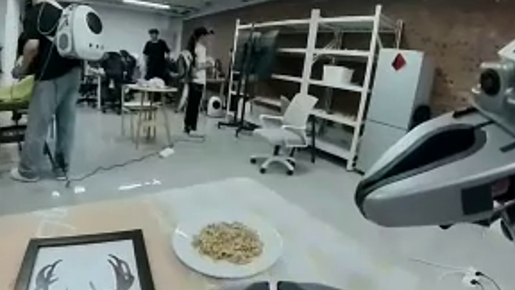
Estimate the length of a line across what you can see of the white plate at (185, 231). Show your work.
Physical size ~ 15.4 cm
Edges: (172, 244), (281, 244)
Size in the image = 281 - 172 = 109 px
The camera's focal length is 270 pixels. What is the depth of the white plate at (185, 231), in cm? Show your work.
Depth = focal length * physical size / size in the image = 270 * 15.4 / 109 = 38.1 cm
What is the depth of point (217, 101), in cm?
507.0
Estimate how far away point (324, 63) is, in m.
3.883
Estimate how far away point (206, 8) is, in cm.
557.9
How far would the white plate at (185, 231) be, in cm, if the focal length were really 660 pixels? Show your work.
Depth = focal length * physical size / size in the image = 660 * 15.4 / 109 = 93.2 cm
